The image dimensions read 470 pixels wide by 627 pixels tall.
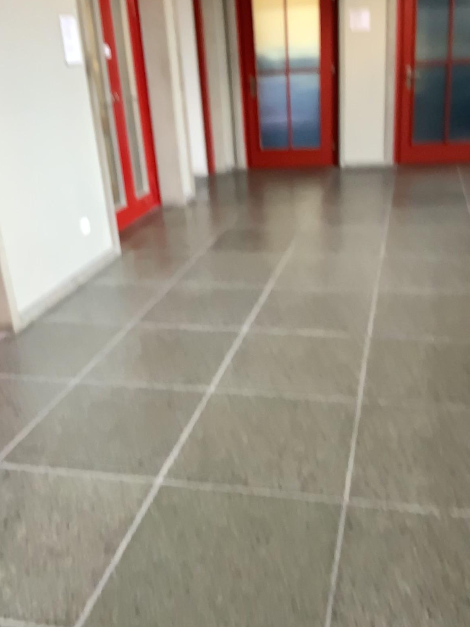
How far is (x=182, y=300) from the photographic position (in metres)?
4.16

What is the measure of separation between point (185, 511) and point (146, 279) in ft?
8.27

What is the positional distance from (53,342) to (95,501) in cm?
154

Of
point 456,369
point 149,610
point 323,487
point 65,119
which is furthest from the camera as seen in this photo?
point 65,119

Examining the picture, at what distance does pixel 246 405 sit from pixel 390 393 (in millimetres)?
656

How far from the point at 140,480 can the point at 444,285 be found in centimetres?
248

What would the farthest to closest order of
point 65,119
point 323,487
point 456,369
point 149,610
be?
point 65,119
point 456,369
point 323,487
point 149,610

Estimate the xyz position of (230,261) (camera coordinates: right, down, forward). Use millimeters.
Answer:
(-30, -386, 4782)

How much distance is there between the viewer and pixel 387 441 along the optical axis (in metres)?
2.58

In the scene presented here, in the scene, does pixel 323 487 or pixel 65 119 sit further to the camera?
pixel 65 119

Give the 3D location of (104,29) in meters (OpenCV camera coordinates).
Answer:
(-0.99, -2.16, 4.93)

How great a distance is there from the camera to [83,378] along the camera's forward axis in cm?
326

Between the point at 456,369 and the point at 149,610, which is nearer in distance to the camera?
the point at 149,610

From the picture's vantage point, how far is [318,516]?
221 centimetres

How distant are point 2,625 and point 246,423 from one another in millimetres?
1208

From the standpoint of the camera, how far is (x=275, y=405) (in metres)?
2.90

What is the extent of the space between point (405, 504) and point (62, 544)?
116cm

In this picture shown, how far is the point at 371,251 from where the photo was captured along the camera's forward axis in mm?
4759

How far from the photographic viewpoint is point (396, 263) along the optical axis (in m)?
4.49

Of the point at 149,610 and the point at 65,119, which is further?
the point at 65,119

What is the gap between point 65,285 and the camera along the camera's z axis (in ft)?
14.5

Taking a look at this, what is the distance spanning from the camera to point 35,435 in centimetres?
279

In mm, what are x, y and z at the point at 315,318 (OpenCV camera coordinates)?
(465, 28, 3752)
